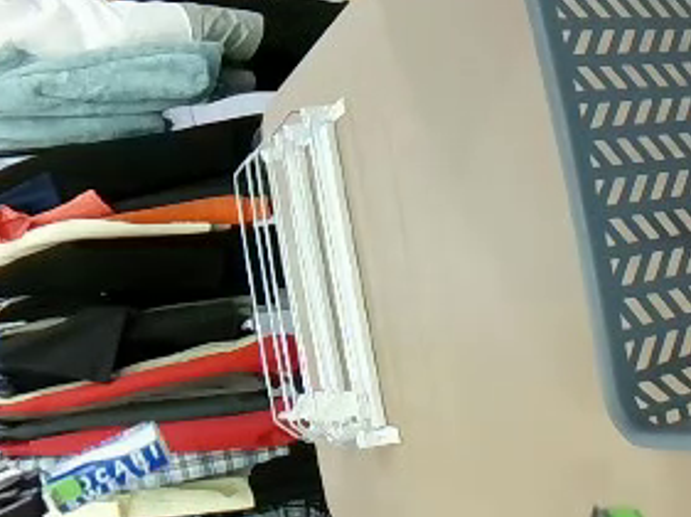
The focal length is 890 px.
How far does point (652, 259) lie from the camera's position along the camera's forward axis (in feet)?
1.24

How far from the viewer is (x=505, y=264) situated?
748 mm

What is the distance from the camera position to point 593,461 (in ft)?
2.11

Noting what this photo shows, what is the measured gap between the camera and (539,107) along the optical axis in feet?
2.16

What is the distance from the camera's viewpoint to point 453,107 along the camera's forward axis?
0.80m

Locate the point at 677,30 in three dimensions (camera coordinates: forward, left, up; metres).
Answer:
(0.409, -0.163, 0.112)

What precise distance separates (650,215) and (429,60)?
0.49 m

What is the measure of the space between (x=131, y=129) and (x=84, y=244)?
29.1cm

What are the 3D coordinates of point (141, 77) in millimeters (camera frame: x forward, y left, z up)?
(1661, 394, 346)

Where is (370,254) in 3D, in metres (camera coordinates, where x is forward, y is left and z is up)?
(1.070, -0.029, 0.004)

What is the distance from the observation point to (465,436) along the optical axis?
2.844ft

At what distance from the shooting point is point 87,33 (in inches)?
63.25

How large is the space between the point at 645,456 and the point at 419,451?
441mm

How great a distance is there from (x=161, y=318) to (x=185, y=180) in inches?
10.69

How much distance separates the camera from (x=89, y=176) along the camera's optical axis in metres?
1.63

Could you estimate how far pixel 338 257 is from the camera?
3.612 feet

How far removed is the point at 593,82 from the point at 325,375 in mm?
812

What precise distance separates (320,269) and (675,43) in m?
0.78
